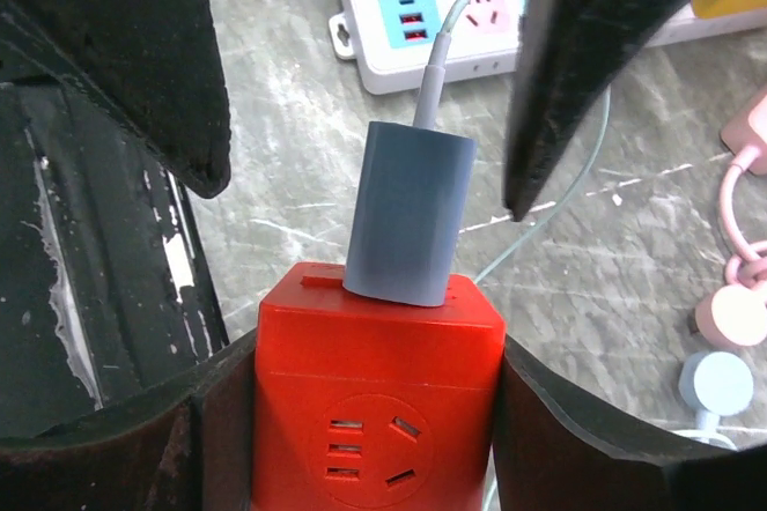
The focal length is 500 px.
<question>How about the blue-grey plug located at 408,214, does it exceed 0.048 m across? Reply YES or NO.</question>
<answer>NO</answer>
<question>Please tell me how long the blue-grey plug located at 408,214 is. Round it.</question>
<answer>approx. 0.04 m</answer>
<question>Find the depth of the red cube socket located at 374,451. Round it.</question>
<answer>approx. 0.12 m</answer>
